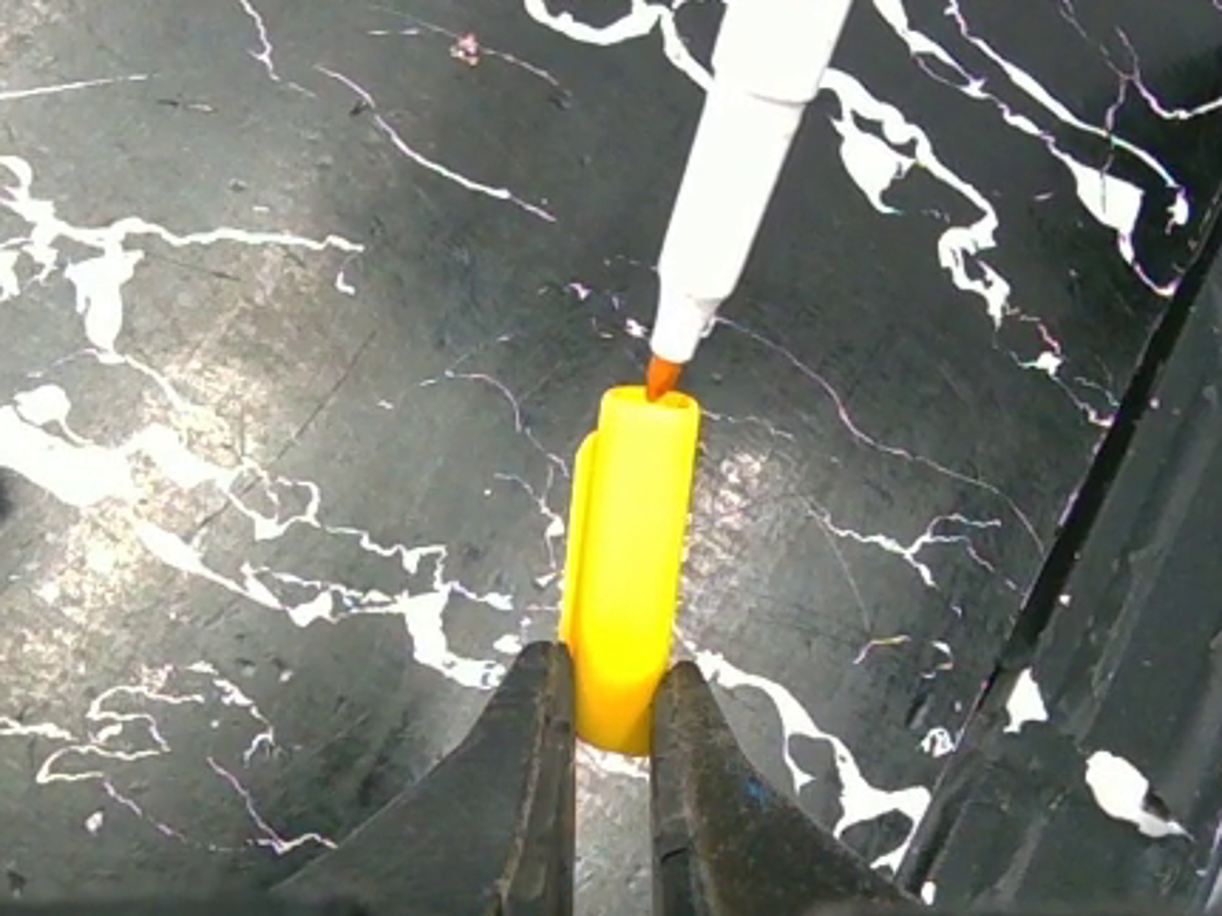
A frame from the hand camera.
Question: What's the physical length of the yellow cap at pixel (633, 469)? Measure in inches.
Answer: I'd guess 1.6 in.

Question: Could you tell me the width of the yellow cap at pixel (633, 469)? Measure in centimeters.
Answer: Around 1.2 cm across.

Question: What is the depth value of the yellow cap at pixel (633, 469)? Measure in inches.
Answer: I'd estimate 5.1 in.

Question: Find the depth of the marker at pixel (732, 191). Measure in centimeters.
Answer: The depth is 12.4 cm.

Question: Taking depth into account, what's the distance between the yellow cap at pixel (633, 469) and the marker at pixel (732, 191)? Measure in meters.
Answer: My estimate is 0.030 m.

